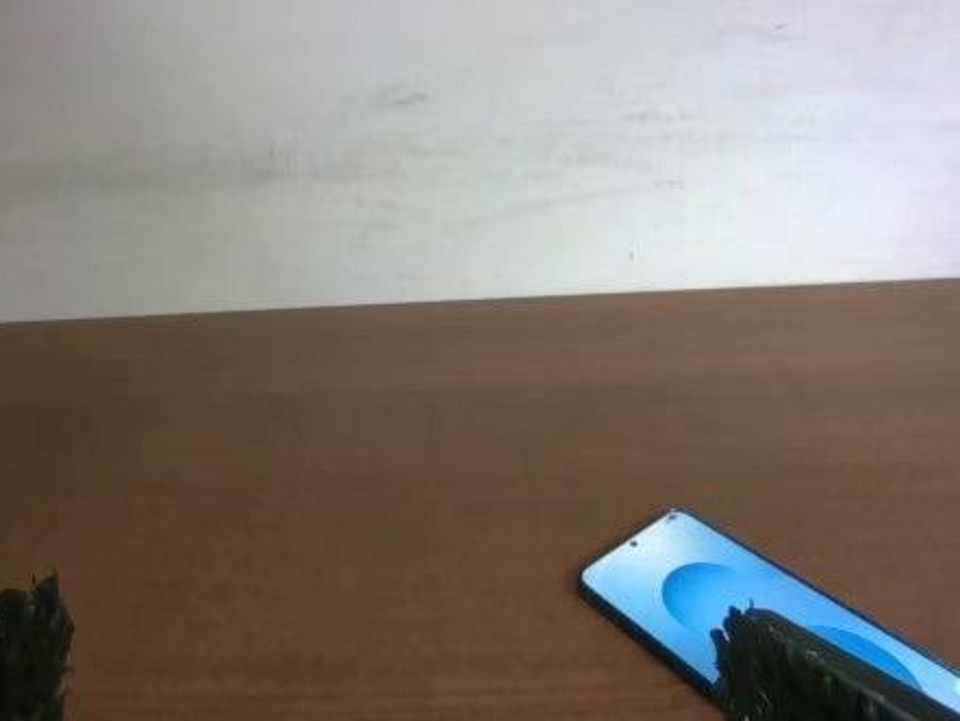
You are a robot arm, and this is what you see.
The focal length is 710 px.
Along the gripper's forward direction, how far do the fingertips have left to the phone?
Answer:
17.7 cm
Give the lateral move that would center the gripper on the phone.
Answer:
right: 12.2 cm
